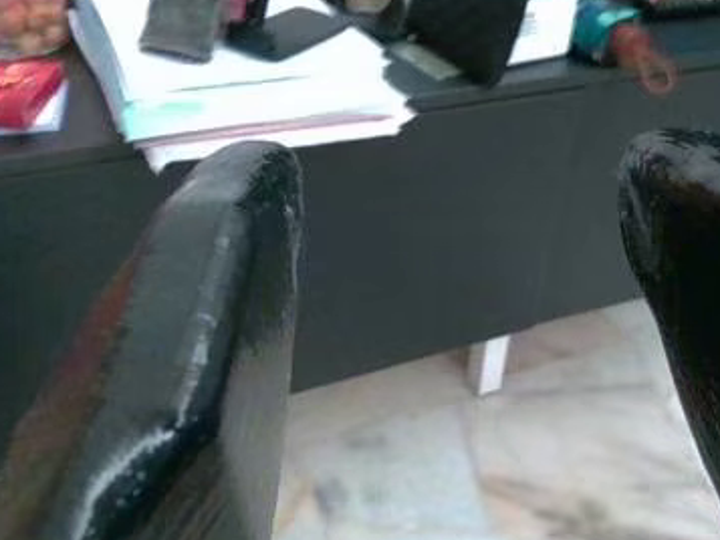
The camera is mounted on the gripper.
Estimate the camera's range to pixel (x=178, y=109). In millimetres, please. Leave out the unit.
633
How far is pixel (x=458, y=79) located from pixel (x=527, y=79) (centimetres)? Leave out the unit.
6.7
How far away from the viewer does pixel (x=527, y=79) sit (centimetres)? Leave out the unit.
78.0
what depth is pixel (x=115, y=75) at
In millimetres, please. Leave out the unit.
661
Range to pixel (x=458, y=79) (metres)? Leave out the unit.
0.778
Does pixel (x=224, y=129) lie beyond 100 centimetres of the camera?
No
